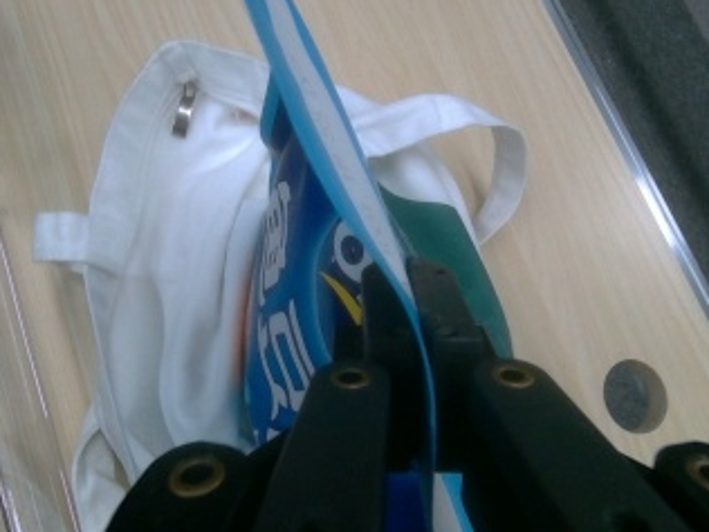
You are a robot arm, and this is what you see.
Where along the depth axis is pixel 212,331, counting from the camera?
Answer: It's about 24.3 cm away.
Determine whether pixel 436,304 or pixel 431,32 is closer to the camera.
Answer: Pixel 436,304 is closer.
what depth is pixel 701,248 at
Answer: Looks like 108.1 cm.
